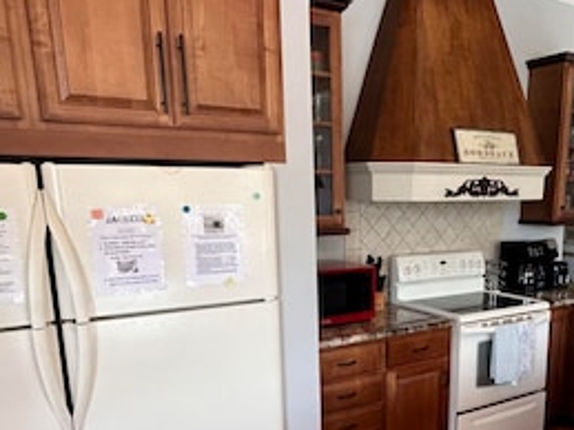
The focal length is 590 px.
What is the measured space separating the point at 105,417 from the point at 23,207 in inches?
27.5

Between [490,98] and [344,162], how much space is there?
3.14 feet

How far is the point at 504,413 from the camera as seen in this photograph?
3060 mm

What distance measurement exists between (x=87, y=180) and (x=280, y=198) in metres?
0.70

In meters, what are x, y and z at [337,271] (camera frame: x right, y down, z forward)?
(0.27, 0.29, 2.90)

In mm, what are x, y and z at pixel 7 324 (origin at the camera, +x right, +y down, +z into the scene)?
(-807, 346, 1861)

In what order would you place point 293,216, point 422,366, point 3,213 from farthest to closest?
1. point 422,366
2. point 293,216
3. point 3,213

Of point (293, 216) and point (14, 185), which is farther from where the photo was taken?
point (293, 216)

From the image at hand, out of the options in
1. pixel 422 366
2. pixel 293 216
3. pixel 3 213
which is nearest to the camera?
pixel 3 213

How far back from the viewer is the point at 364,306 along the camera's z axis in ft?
9.79

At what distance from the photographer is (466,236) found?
3.74 m

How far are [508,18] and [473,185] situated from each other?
125 centimetres

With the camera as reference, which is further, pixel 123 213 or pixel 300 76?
pixel 300 76

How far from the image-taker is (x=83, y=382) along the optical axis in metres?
1.92

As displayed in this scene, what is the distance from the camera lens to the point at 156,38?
6.82ft

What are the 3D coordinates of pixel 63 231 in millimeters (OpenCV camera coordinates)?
(-650, 75, 1915)

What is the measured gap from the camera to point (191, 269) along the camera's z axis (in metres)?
2.09

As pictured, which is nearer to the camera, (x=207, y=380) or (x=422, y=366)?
(x=207, y=380)

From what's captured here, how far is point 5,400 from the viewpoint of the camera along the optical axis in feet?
6.09

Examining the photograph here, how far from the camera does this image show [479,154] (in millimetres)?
3209

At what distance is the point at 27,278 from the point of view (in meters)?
1.88

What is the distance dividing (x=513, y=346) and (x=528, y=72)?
192cm

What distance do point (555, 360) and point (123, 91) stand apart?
283 cm
